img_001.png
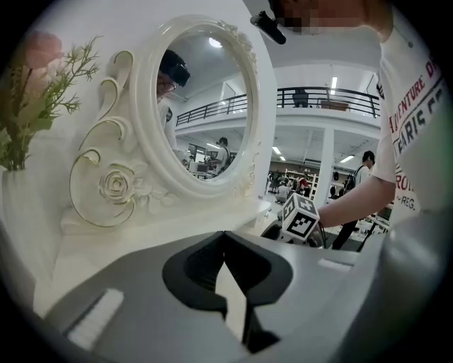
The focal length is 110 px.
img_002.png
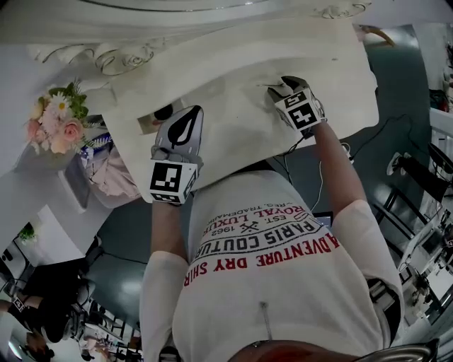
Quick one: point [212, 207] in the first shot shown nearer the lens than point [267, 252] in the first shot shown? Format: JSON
{"answer": false}
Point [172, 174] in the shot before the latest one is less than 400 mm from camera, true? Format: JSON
{"answer": true}
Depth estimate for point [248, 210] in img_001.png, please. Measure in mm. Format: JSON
{"answer_mm": 421}
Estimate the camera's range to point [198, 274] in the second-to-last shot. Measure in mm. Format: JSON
{"answer_mm": 63}
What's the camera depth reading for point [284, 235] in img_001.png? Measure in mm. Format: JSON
{"answer_mm": 234}
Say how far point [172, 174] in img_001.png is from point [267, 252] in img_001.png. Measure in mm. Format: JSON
{"answer_mm": 212}
